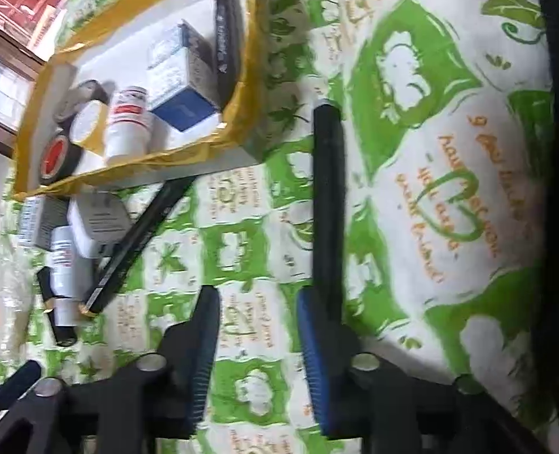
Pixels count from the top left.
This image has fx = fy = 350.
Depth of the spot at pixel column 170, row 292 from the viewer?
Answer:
0.202 meters
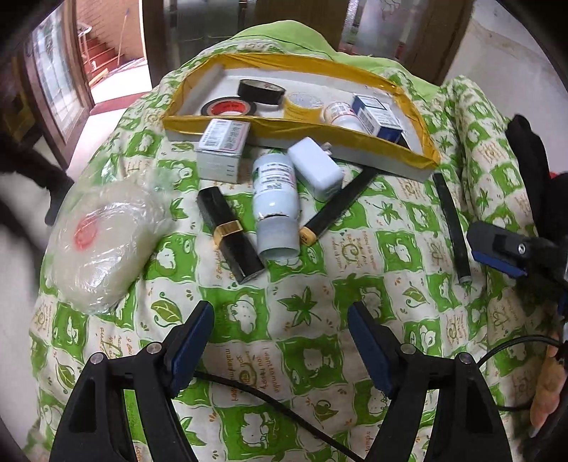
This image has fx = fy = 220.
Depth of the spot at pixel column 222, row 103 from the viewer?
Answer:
0.203 meters
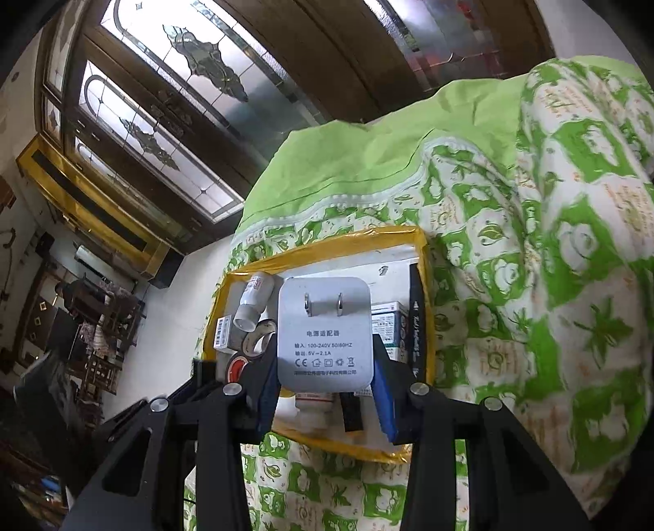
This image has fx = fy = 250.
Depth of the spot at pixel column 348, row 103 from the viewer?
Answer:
0.821 meters
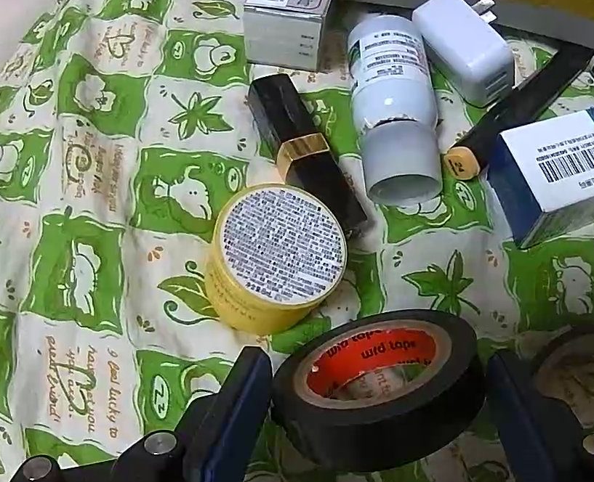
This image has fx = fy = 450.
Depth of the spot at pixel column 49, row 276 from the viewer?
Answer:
0.144 meters
